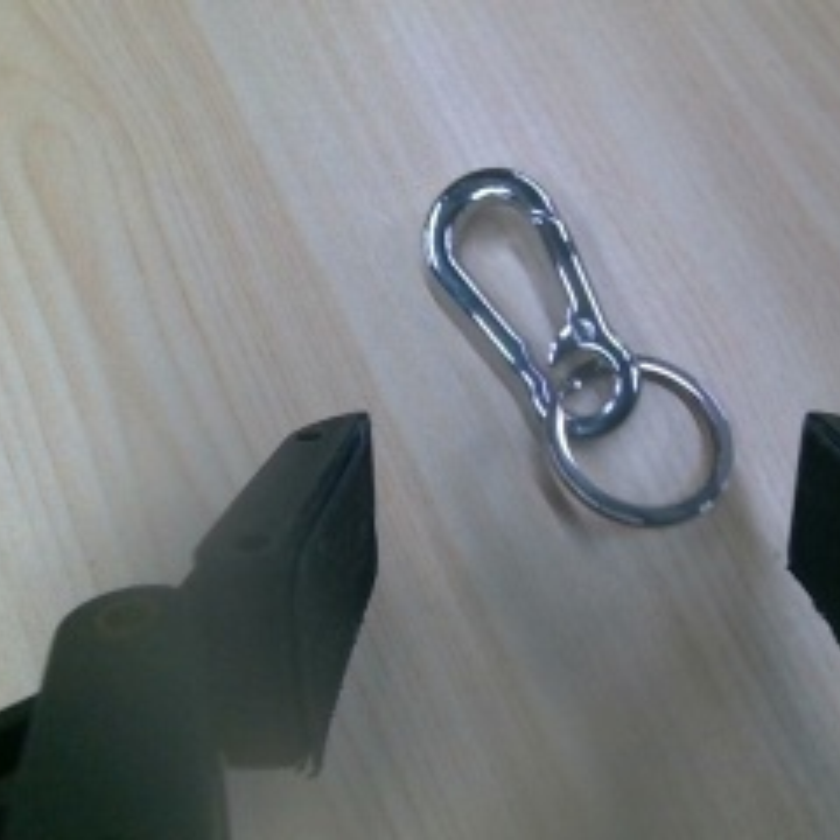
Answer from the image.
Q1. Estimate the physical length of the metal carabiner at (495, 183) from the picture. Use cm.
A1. 5.0

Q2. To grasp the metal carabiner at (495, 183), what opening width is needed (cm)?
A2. 1.9

